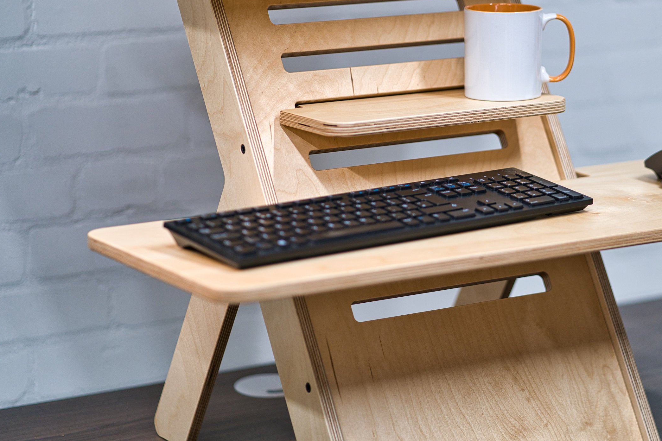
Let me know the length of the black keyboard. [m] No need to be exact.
roughly 0.4 m

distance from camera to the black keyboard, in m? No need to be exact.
roughly 1.3 m

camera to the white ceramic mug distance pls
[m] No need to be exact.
roughly 1.5 m

